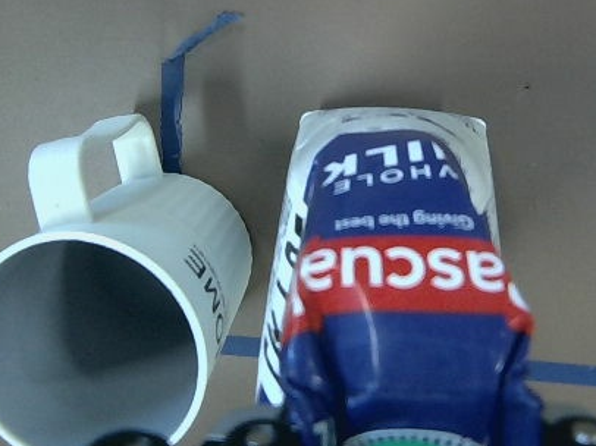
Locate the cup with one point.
x=100, y=342

